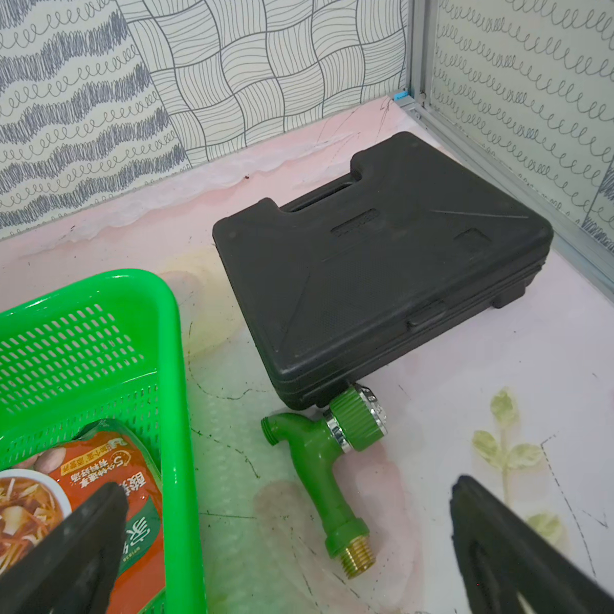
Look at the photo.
Prompt: distance gripper fingertips→the green tap at (324,468) in mm? Roughly is fine.
Response: 145 mm

